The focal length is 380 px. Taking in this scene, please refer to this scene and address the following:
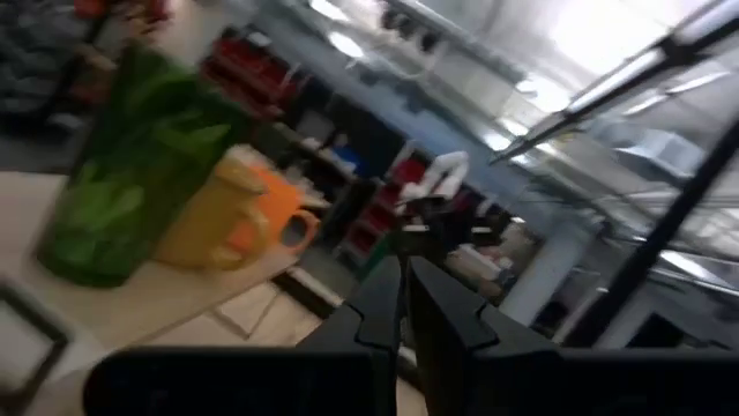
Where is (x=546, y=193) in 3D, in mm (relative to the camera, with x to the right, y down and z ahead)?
(2326, -246, 4959)

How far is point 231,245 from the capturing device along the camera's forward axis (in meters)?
0.395

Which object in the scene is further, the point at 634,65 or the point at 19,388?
the point at 634,65

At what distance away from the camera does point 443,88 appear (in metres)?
4.816

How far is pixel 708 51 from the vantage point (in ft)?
5.754

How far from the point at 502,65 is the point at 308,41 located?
96.59 inches

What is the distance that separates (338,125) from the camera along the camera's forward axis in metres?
4.889

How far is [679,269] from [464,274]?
3595 millimetres

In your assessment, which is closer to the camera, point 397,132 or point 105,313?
point 105,313

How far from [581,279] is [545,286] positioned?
18.77 inches

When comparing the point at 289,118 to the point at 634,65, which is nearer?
the point at 634,65

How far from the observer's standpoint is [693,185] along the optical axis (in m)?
0.808

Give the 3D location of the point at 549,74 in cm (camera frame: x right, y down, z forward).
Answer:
(175.0, -135.9, 367.1)

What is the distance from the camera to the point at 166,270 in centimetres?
32.4

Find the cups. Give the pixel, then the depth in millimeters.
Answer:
(126,185), 239 millimeters

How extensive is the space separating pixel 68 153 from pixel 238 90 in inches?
94.86

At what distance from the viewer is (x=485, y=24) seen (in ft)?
11.954

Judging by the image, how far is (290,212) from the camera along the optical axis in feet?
1.522
